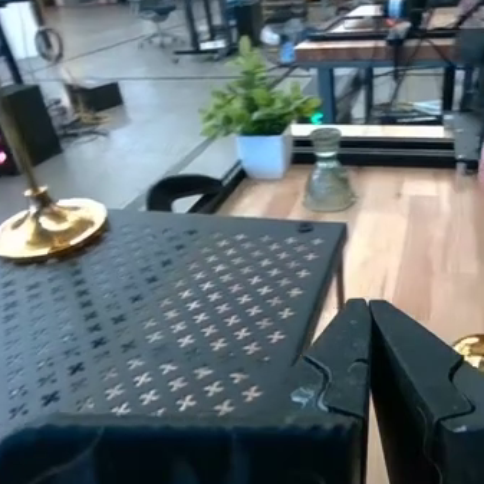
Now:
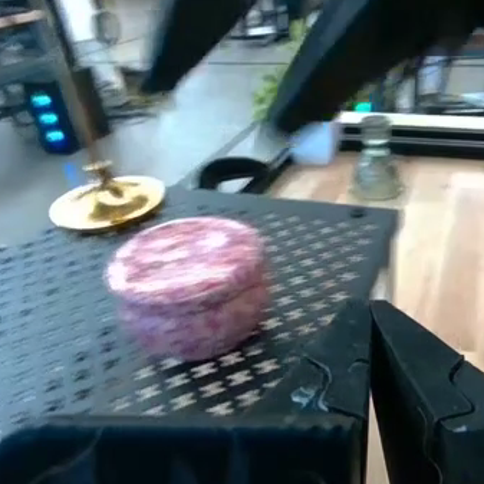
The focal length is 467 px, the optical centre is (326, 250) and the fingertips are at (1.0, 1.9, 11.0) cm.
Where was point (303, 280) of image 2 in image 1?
[250, 299]
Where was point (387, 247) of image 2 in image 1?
[337, 260]
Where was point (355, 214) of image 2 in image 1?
[302, 229]
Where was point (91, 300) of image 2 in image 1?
[29, 332]
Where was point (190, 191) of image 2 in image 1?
[138, 212]
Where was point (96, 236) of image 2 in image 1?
[36, 264]
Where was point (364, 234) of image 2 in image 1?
[311, 249]
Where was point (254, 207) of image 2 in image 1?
[200, 227]
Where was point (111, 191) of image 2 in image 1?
[51, 217]
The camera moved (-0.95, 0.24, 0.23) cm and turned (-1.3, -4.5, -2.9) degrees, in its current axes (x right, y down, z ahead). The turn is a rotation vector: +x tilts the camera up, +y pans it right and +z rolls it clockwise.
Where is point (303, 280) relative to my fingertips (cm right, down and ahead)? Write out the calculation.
Match in image 1: (250, 299)
Lens distortion: small
Without the rotation = (250, 299) rotated by (1.3, 4.5, 2.9) degrees = (285, 285)
Shift in x = 285 - 303 = -18 px
Pixels from centre = 285 - 326 = -41 px
Depth = (focal length × move right - pixels from centre × move ahead) / shift = (467 × (-0.95) - (-41) × 0.23) / (-18) = (-443.65 - (-9.43)) / (-18) = -434.22 / (-18) = 24.1 cm
Right of the camera = (x - centre x) × depth / focal length = (303 - 326) × 24.1 / 467 = -1.2 cm
Down from the camera = (y - centre y) × depth / focal length = (280 - 250) × 24.1 / 467 = 1.5 cm
From the fingertips = (right, down, depth) - fingertips = (-1.2, 1.5, 24.1) - (1.0, 1.9, 11.0) = (-2.2, -0.4, 13.1) cm
Would closing now pinch that exact spot? no
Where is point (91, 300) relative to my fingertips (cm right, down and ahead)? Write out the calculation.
Match in image 1: (29, 332)
Lens distortion: small, but there's too little parallax to triangulate reliably
Depth by eye ≈ 23.5 cm
Right of the camera = (x - centre x) × depth / focal length = (91 - 326) × 23.5 / 467 = -11.8 cm
Down from the camera = (y - centre y) × depth / focal length = (300 - 250) × 23.5 / 467 = 2.5 cm
From the fingertips = (right, down, depth) - fingertips = (-11.8, 2.5, 23.5) - (1.0, 1.9, 11.0) = (-12.8, 0.6, 12.5) cm
Would closing now pinch that exact spot? no
